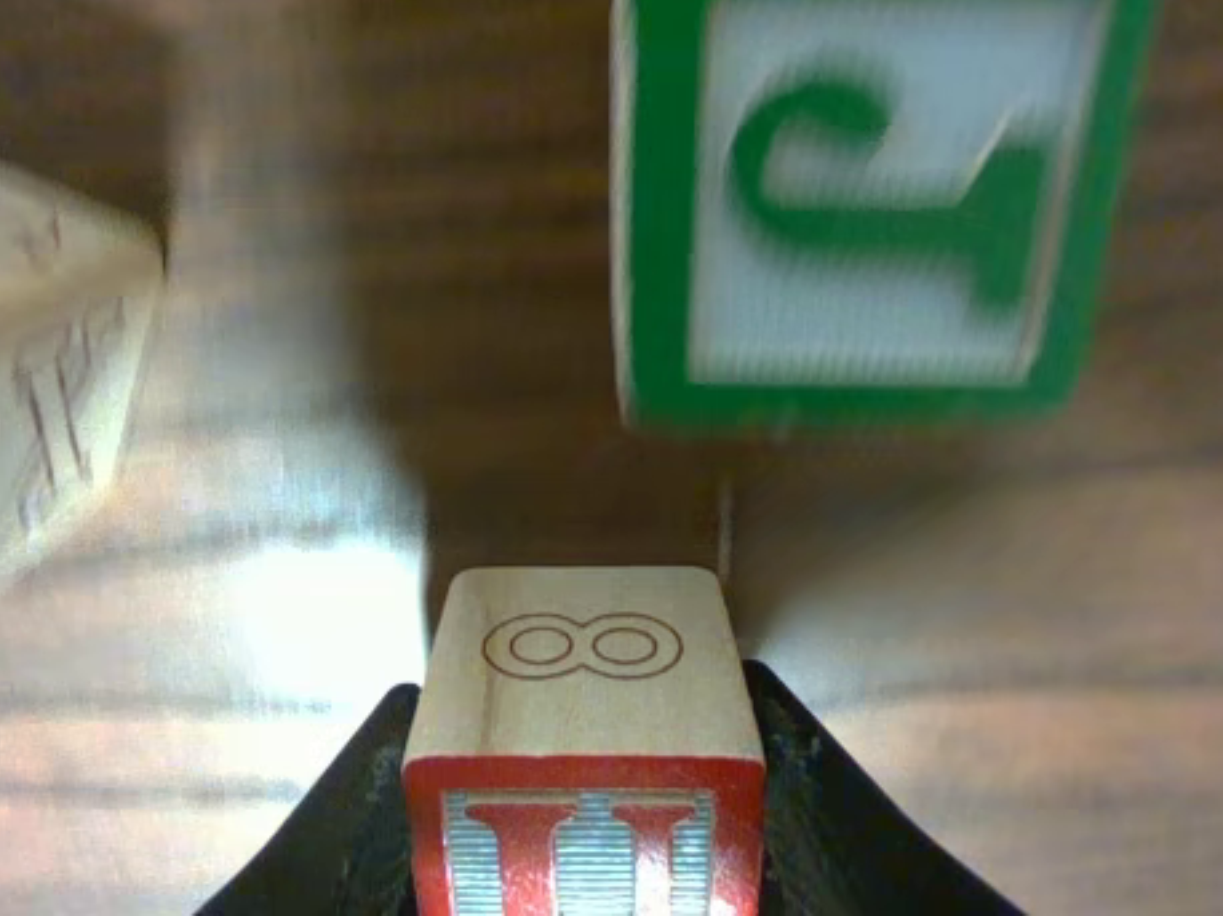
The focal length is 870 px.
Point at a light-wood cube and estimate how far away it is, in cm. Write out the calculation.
Position in the image: (586, 770)
Edge pixels: (409, 742), (759, 742)
Size in pixels = 759 - 409 = 350 px
True size ~ 3.0 cm
Distance = focal length * true size / size in pixels = 870 * 3.0 / 350 = 7.5 cm
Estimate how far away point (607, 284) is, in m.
0.085
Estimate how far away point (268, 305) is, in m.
0.087
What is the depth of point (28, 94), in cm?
8.0
